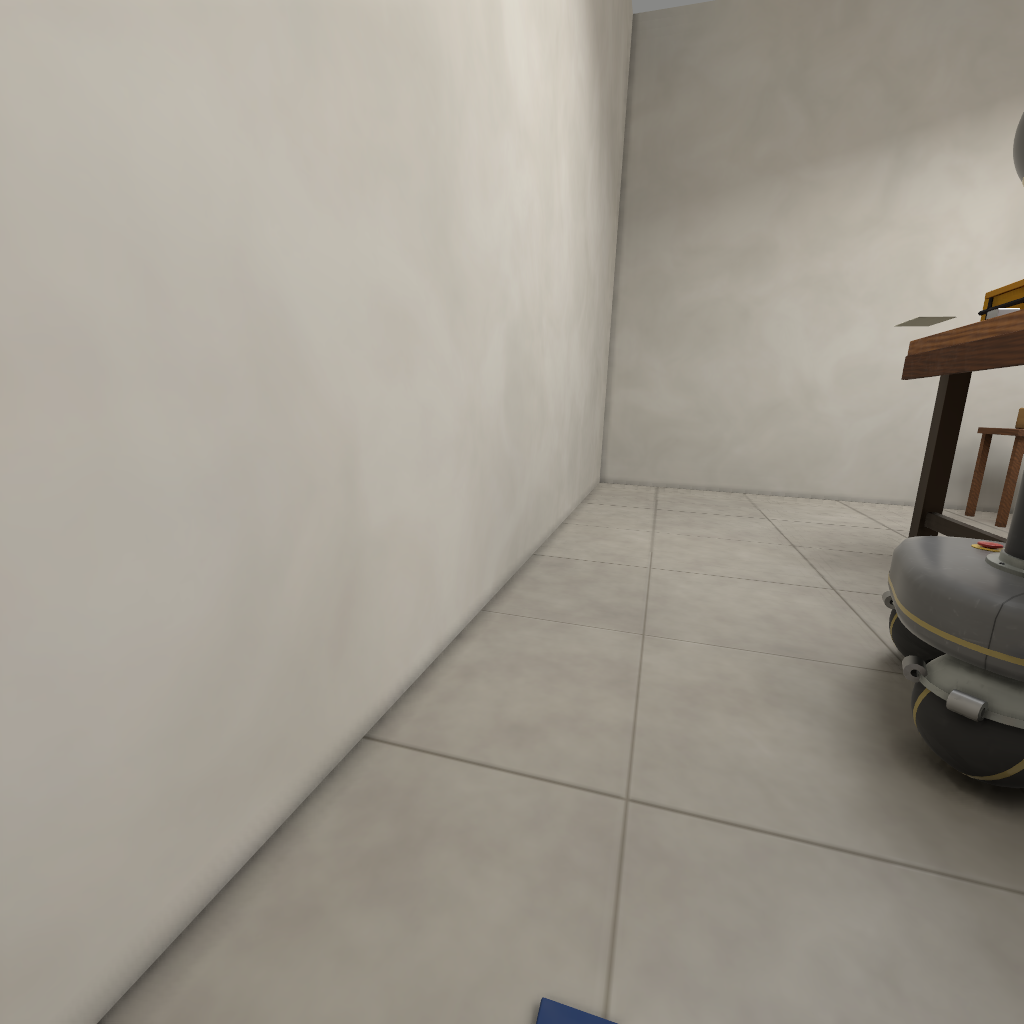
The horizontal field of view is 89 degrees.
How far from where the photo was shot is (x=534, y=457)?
157.7 cm

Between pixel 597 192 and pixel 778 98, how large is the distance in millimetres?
1382

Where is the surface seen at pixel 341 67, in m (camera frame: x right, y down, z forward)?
(-0.186, -0.484, 0.561)

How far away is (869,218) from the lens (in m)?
2.700

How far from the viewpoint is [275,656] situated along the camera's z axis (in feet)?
1.790

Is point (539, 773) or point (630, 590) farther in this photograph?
point (630, 590)

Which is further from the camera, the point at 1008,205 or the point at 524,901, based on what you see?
the point at 1008,205

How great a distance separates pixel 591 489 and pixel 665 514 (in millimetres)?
655

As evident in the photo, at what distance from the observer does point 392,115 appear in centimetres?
66.4

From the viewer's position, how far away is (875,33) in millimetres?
2556

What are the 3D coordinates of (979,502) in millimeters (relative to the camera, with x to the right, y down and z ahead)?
(2537, -52, 2795)

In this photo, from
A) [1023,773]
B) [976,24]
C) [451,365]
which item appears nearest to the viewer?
[1023,773]

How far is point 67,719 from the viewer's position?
352 millimetres

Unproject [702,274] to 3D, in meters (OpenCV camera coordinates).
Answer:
(1.097, -1.368, 2.966)

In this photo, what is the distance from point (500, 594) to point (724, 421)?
2.316 meters

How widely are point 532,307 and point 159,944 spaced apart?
137.8 centimetres

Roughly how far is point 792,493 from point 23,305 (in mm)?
3362

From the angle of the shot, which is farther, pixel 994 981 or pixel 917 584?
pixel 917 584

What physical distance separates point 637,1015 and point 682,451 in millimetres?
3024

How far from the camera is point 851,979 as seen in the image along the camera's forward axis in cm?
44.4

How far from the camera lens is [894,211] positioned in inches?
104.94

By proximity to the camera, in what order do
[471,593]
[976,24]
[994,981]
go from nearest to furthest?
[994,981] → [471,593] → [976,24]

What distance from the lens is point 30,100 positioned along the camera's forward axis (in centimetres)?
30.1
